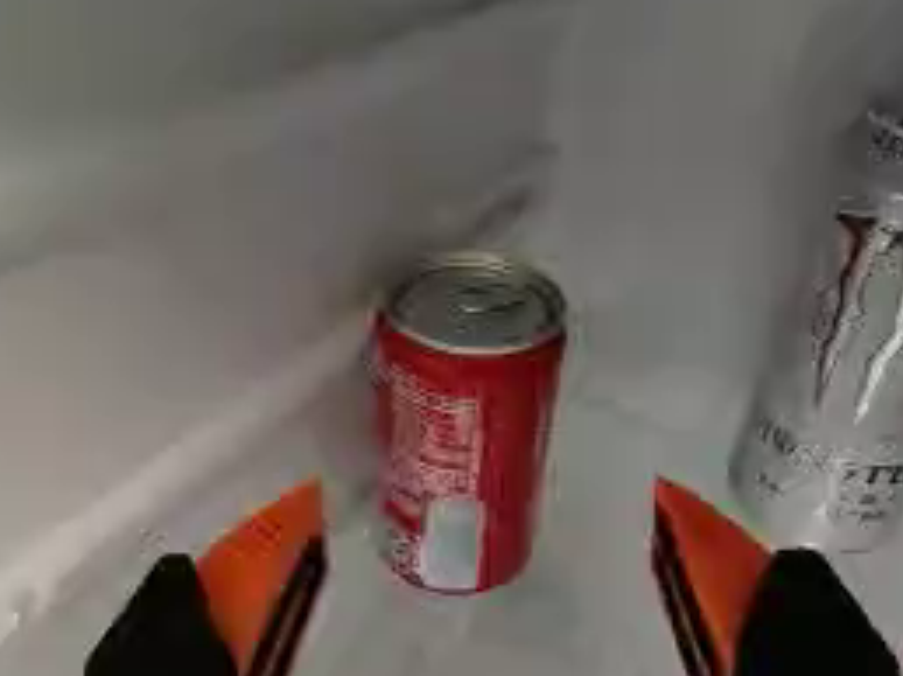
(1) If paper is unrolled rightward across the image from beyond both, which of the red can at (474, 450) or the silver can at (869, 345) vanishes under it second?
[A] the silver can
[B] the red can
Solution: A
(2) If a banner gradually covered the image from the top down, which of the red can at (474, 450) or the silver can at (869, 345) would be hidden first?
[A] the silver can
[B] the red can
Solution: A
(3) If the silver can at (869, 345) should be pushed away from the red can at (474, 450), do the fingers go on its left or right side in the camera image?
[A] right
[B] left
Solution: B
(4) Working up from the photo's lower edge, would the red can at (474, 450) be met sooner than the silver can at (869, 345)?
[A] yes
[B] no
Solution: A
